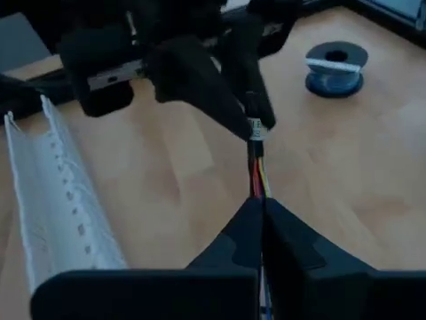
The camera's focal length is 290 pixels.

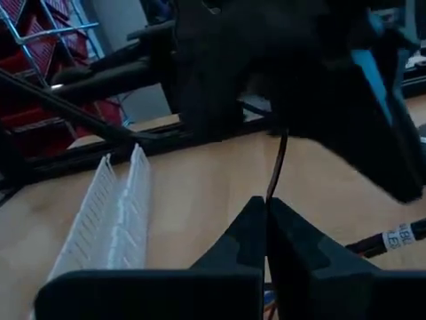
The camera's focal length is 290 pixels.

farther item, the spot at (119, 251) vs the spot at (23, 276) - The spot at (23, 276)
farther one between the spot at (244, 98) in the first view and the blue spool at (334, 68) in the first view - The blue spool at (334, 68) in the first view
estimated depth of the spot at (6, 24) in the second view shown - 177 centimetres
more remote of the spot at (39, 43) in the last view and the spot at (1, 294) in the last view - The spot at (39, 43) in the last view
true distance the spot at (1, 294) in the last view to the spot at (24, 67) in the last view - 200 centimetres
